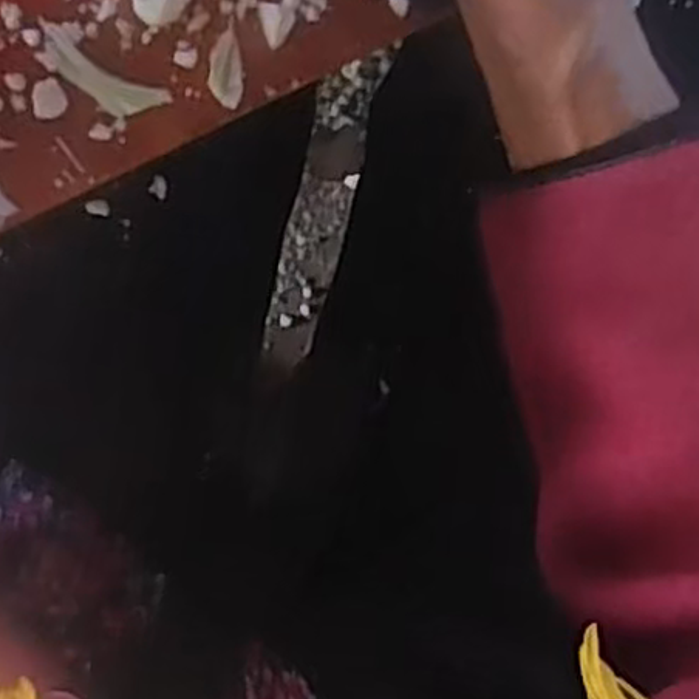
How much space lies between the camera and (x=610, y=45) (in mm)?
270

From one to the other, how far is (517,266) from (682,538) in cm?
8.6

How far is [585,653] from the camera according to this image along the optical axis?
261 mm

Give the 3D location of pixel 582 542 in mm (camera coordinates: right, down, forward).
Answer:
(67, 56, 307)

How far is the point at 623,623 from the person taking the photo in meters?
0.303

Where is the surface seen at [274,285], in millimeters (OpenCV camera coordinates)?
(-31, -26, 416)

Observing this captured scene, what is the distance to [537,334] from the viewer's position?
0.298 m

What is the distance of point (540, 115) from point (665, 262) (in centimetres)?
5.1

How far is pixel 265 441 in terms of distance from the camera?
1.349ft

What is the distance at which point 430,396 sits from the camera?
40.3cm

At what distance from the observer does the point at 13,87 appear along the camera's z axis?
11.67 inches

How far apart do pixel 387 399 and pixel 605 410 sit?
131mm

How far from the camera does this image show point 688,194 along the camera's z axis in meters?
0.269

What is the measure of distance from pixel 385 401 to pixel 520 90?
0.523 ft

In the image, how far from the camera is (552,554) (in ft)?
1.033

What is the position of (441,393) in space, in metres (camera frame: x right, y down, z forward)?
(0.035, 0.017, 0.402)

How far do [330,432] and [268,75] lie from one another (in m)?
0.157
